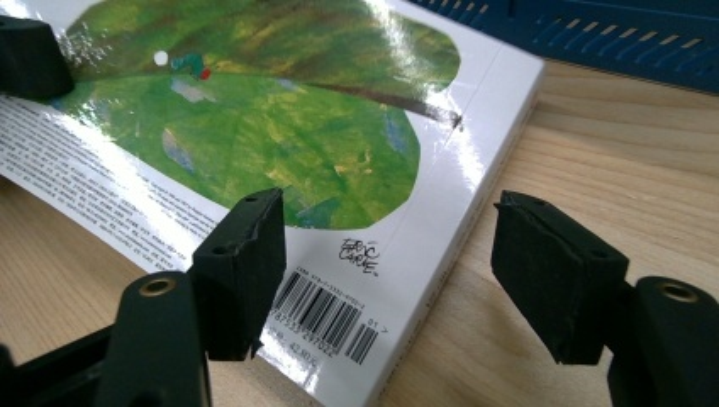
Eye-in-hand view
point column 707, row 268 camera range (inches): 4
point column 379, row 282 distance to camera (inches): 4
point column 584, row 105 distance from lens (inches): 6
point column 270, row 63 range from camera (inches): 5
farther from lens, point column 599, row 87 or point column 87, row 217: point column 599, row 87
point column 117, row 233 depth (inches): 4
